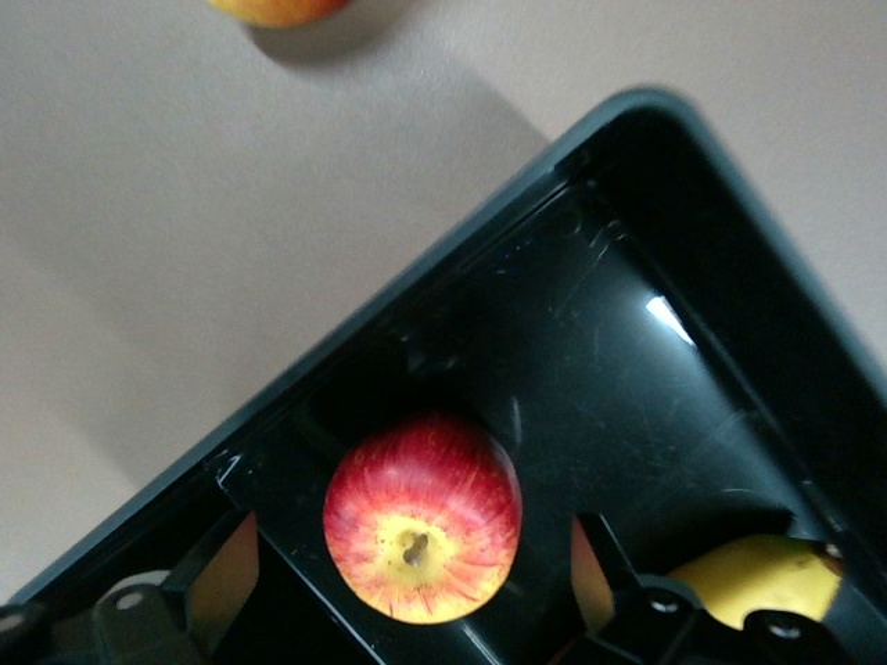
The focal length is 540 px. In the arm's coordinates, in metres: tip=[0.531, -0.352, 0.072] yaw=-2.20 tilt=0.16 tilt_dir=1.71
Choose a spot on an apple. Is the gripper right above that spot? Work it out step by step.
Apple: at (423, 517)
Spot straight below the gripper: (420, 520)
Error right in the picture ≈ 0.001 m
Error up in the picture ≈ 0.001 m
Picture right, in the arm's axes = (cos(yaw), sin(yaw)) = (cos(-2.20), sin(-2.20)) = (-0.589, -0.808)
Picture up, in the arm's axes = (-sin(yaw), cos(yaw)) = (0.808, -0.589)
Move = error right * picture right + error up * picture up = 0.001 * (-0.589, -0.808) + 0.001 * (0.808, -0.589) = (0.000, -0.001) m
Target = tip + move = (0.531, -0.352) + (0.000, -0.001) = (0.531, -0.353) m
Length of the move = sqrt(0.000^2 + (-0.001)^2) = 0.001 m
Lined up (within 0.02 m)? 0.001 < 0.02, so yes
